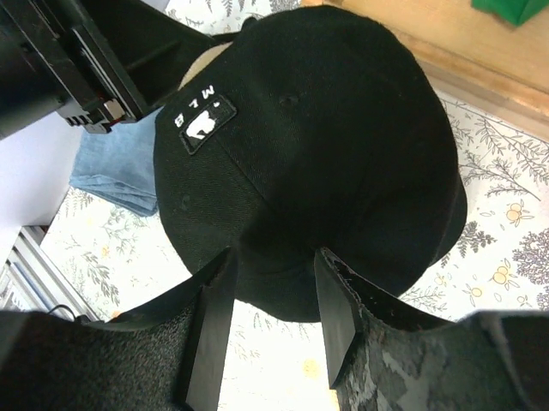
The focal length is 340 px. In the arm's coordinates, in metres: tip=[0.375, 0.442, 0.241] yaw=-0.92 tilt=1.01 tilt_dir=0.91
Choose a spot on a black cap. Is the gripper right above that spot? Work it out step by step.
Black cap: at (310, 154)
Spot straight below the gripper: (279, 250)
Error right in the image ≈ 0.016 m
Error up in the image ≈ 0.042 m
Image right, in the arm's axes = (cos(yaw), sin(yaw)) = (cos(-0.92), sin(-0.92)) = (0.606, -0.796)
Image up, in the arm's axes = (-sin(yaw), cos(yaw)) = (0.796, 0.606)
Move = error right * image right + error up * image up = 0.016 * (0.606, -0.796) + 0.042 * (0.796, 0.606) = (0.043, 0.013) m
Target = tip + move = (0.375, 0.442) + (0.043, 0.013) = (0.418, 0.455) m
Length of the move = sqrt(0.043^2 + 0.013^2) = 0.045 m
Lined up (within 0.02 m)? 0.045 >= 0.02, so no
